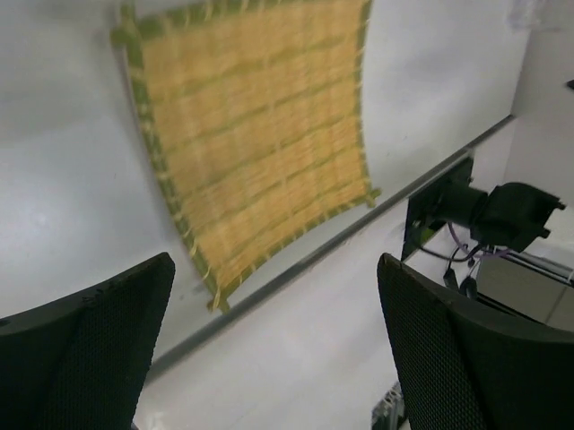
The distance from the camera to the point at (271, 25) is 252 millimetres.
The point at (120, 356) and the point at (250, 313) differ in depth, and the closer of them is the point at (120, 356).
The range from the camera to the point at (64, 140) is 193 millimetres.
